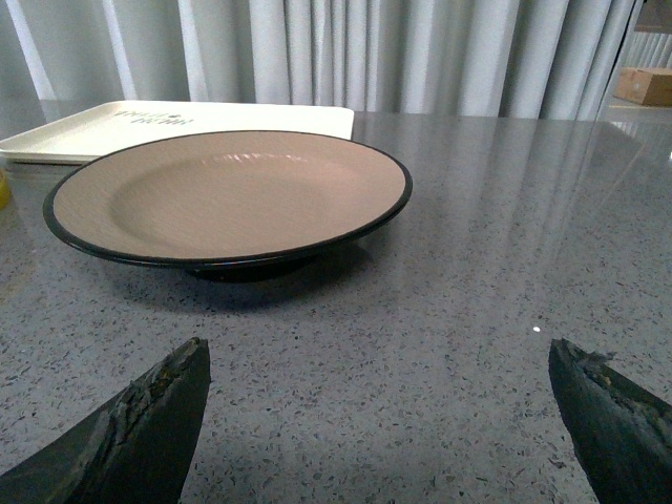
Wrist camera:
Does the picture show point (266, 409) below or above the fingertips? Below
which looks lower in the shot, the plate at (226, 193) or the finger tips The finger tips
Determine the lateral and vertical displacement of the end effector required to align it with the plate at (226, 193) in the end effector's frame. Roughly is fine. 9 cm left; 5 cm down
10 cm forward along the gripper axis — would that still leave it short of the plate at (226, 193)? Yep
